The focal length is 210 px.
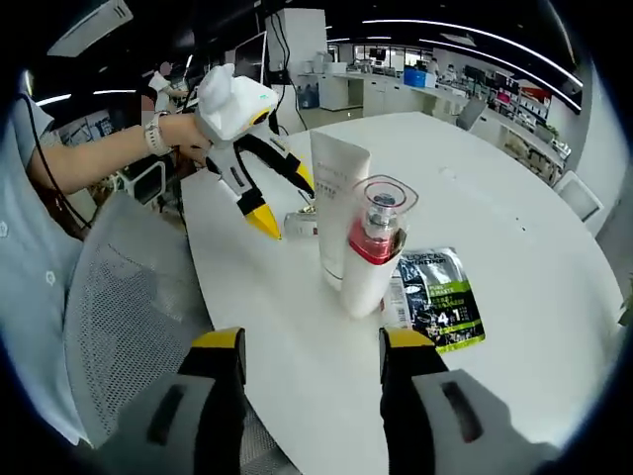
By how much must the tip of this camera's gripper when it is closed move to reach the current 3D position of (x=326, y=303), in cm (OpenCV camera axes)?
(0.5, 2.6, 12.1)

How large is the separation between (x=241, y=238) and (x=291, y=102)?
2108mm

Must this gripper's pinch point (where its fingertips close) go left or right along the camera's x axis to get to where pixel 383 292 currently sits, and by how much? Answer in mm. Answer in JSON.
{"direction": "right", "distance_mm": 59}

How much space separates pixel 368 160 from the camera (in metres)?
0.12

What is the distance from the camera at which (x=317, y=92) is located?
317.9 cm

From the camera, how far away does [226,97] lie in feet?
0.48

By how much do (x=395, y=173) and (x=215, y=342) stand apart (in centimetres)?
46.7

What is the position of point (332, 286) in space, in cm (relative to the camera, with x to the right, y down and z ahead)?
(2.4, 6.3, 26.3)

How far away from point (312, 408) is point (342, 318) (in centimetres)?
11.4

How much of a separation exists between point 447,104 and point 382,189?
303.2 centimetres

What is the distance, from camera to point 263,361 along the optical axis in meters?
0.20

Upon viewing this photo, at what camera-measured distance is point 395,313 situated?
20.4cm

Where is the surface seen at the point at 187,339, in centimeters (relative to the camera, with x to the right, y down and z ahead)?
(-15.3, 12.4, 19.6)

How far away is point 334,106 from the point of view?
10.256ft

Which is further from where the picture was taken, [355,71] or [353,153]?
[355,71]

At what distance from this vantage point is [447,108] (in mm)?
1957

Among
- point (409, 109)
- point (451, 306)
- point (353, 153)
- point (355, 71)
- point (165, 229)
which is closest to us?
point (353, 153)

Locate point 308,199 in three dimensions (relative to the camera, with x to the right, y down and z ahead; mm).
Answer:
(-11, -72, 390)

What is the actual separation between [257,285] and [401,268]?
0.651 feet

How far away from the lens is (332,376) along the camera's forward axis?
0.19m

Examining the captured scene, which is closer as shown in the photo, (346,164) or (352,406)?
(346,164)

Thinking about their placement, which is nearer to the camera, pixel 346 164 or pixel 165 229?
pixel 346 164

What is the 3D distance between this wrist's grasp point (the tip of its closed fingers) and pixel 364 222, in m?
0.07

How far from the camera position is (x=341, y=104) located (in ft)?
10.20

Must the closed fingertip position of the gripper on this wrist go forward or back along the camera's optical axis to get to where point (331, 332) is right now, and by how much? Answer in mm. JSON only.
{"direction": "forward", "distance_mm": 95}

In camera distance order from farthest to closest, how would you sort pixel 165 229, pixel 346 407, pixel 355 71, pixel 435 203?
1. pixel 355 71
2. pixel 435 203
3. pixel 165 229
4. pixel 346 407

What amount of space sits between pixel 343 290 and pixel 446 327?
0.14m
